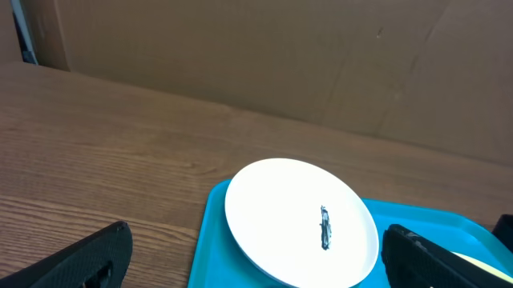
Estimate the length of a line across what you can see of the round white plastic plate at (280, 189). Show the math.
Physical span ≈ 18.0 cm
Edge pixels: (229, 185), (373, 265)
Span in pixels = √((373 − 229)² + (265 − 185)²) = 165 px
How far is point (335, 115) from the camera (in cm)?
61.5
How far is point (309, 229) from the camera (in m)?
0.315
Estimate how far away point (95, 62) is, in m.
0.603
